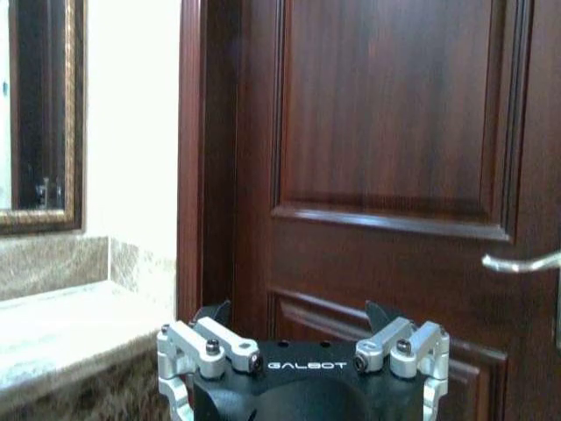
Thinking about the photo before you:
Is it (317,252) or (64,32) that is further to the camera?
(64,32)

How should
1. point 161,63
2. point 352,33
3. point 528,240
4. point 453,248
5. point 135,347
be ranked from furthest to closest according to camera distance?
point 161,63, point 135,347, point 352,33, point 453,248, point 528,240

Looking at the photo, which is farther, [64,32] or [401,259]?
[64,32]

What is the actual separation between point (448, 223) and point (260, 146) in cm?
40.5

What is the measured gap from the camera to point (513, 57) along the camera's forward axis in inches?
15.55

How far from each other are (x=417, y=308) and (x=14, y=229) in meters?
0.934

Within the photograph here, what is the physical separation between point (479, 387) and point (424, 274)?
0.458 feet

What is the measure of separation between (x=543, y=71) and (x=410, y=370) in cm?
42.9

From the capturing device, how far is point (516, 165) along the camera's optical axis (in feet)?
1.290

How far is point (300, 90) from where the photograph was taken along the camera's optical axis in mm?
606

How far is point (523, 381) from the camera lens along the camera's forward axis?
1.274 ft

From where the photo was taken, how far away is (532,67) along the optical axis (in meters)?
0.383

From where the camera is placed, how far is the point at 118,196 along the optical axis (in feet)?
2.896

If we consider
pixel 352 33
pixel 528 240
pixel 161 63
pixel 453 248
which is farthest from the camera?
pixel 161 63

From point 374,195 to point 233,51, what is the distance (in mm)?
429

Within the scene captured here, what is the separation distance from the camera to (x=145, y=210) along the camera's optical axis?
0.790m

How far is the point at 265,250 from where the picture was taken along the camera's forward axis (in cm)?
66.3

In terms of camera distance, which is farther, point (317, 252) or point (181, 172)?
point (181, 172)

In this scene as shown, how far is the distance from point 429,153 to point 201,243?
1.577 ft

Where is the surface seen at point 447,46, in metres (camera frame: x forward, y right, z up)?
(0.443, 0.258, 0.196)

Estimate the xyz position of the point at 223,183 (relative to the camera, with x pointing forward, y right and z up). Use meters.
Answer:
(0.687, -0.140, 0.055)

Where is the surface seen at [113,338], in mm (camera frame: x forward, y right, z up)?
(595, -353, -197)

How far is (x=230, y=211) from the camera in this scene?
27.76 inches
